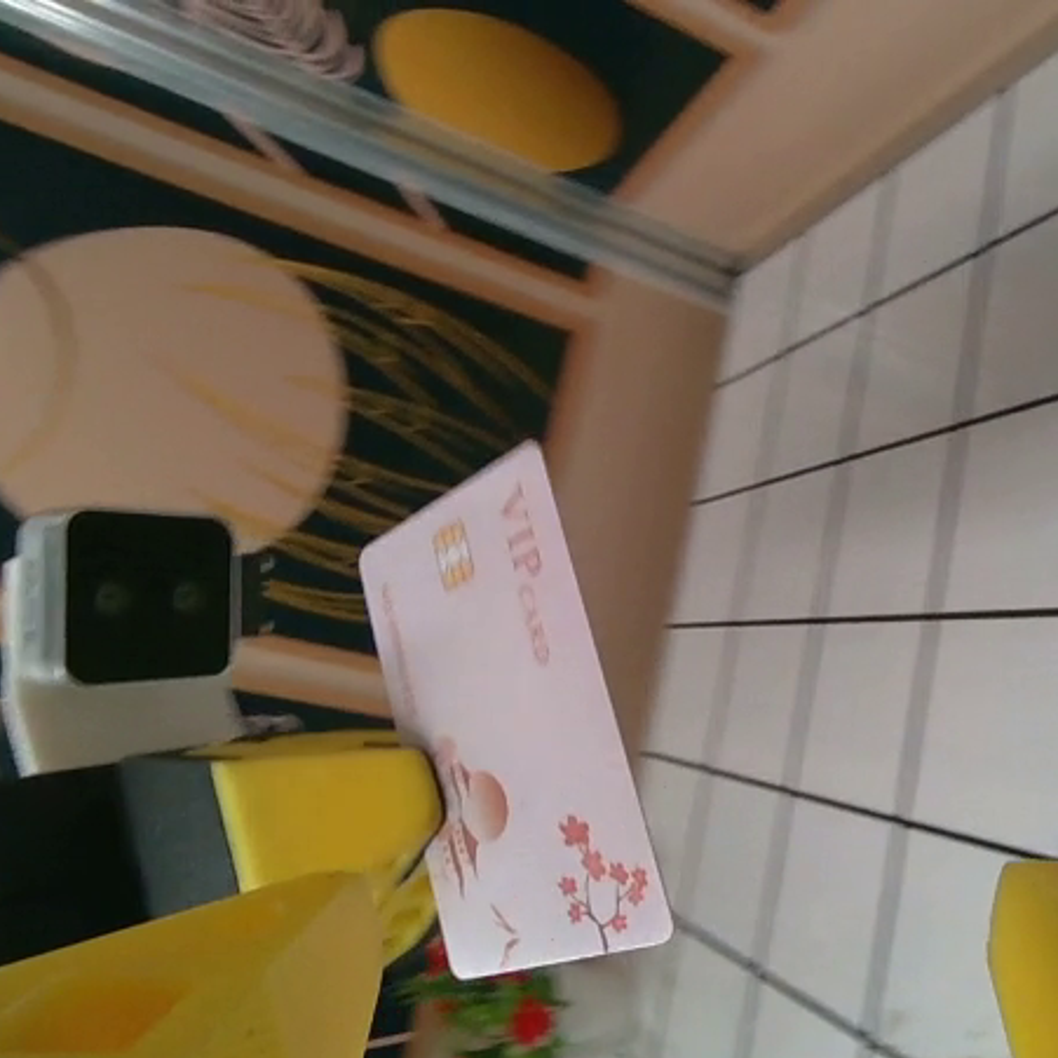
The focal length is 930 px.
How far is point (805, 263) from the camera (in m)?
0.68
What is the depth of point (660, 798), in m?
0.68
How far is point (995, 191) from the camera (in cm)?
49.3
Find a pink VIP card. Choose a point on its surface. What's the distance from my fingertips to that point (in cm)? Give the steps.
Where the fingertips would meet: at (683, 914), depth ≈ 9.3 cm
Pink VIP card: at (540, 855), depth ≈ 15.8 cm
Ahead = object depth − fingertip depth = 15.8 − 9.3 = 6.5 cm
Right of the fingertips ≈ -2.3 cm
Down from the fingertips ≈ 1.4 cm
Straight-line distance = √(ahead² + right² + down²) = √(6.5² + (-2.3)² + 1.4²) = 7.0 cm
